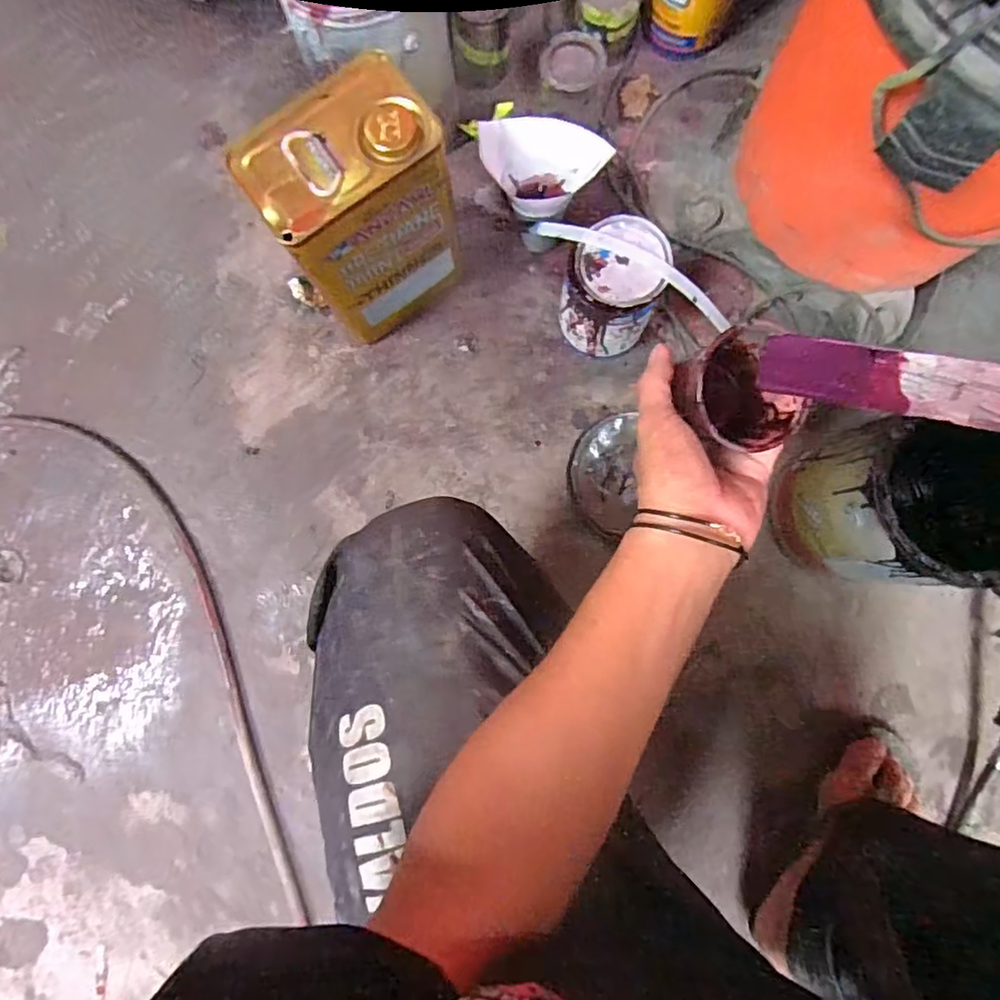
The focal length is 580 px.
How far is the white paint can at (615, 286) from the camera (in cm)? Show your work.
Opposite edges: (615, 215), (615, 357)
Physical size ≈ 15.7 cm
Size in pixels = 357 - 215 = 142 px
Depth = focal length * physical size / size in pixels = 580 * 15.7 / 142 = 64.1 cm
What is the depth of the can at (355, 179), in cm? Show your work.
Opposite edges: (298, 96), (442, 292)
Physical size ≈ 24.6 cm
Size in pixels = sqrt((442 - 298)^2 + (292 - 96)^2) = 243 px
Depth = focal length * physical size / size in pixels = 580 * 24.6 / 243 = 58.7 cm
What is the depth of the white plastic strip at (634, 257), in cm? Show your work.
Opposite edges: (540, 221), (731, 325)
Physical size ≈ 22.5 cm
Size in pixels = sqrt((731 - 540)^2 + (325 - 221)^2) = 217 px
Depth = focal length * physical size / size in pixels = 580 * 22.5 / 217 = 60.1 cm
